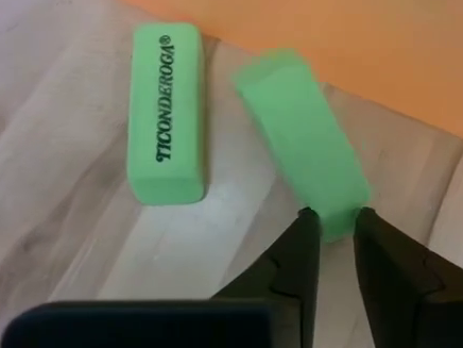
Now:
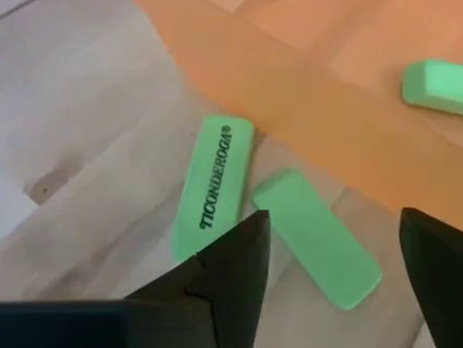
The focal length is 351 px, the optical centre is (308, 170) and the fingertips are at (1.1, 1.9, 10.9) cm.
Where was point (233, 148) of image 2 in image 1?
[178, 61]
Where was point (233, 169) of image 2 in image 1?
[183, 86]
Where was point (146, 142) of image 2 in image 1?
[76, 75]
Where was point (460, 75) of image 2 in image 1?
out of view
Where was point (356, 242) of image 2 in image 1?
[346, 144]
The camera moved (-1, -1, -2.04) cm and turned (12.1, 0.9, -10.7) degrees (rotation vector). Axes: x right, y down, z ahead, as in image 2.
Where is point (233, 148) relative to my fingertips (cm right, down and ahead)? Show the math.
Same point in image 1: (178, 61)
Lens distortion: small
Corrected for the turn = (178, 61) rotated by (-12.1, -0.9, 10.7) degrees = (193, 116)
Parallax in x = 193 - 233 = -40 px
Pixels from centre = 193 - 308 = -115 px
Depth = (focal length × move right - pixels from centre × move ahead) / parallax = (351 × (-1) - (-115) × (-2.04)) / (-40) = (-351 - 234.6) / (-40) = -585.6 / (-40) = 14.6 cm
Right of the camera = (x - centre x) × depth / focal length = (233 - 308) × 14.6 / 351 = -3.1 cm
Down from the camera = (y - centre y) × depth / focal length = (148 - 170) × 14.6 / 351 = -0.9 cm
From the fingertips = (right, down, depth) - fingertips = (-3.1, -0.9, 14.6) - (1.1, 1.9, 10.9) = (-4.2, -2.8, 3.7) cm
Is that point where the fingertips would close? no
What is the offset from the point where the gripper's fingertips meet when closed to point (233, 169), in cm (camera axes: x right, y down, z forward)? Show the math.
Same point in image 1: (183, 86)
Lens distortion: small
Corrected for the turn = (183, 86) rotated by (-12.1, -0.9, 10.7) degrees = (192, 140)
Parallax in x = 192 - 233 = -41 px
Pixels from centre = 192 - 308 = -116 px
Depth = (focal length × move right - pixels from centre × move ahead) / parallax = (351 × (-1) - (-116) × (-2.04)) / (-41) = (-351 - 236.64) / (-41) = -587.64 / (-41) = 14.3 cm
Right of the camera = (x - centre x) × depth / focal length = (233 - 308) × 14.3 / 351 = -3.1 cm
Down from the camera = (y - centre y) × depth / focal length = (169 - 170) × 14.3 / 351 = 0.0 cm
From the fingertips = (right, down, depth) - fingertips = (-3.1, 0.0, 14.3) - (1.1, 1.9, 10.9) = (-4.2, -1.9, 3.4) cm
Is that point where the fingertips would close? no
